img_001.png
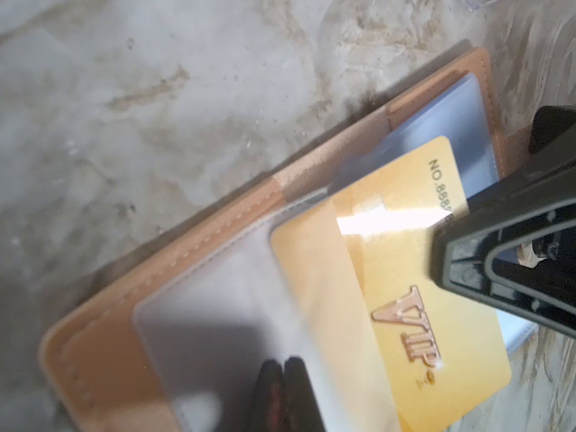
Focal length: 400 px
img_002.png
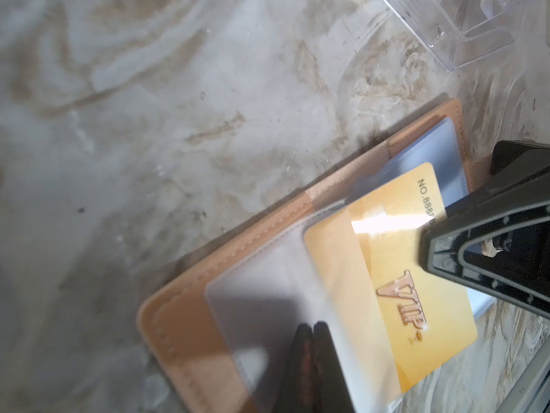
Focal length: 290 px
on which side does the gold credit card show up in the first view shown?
right

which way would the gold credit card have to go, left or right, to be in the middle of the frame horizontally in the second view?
left

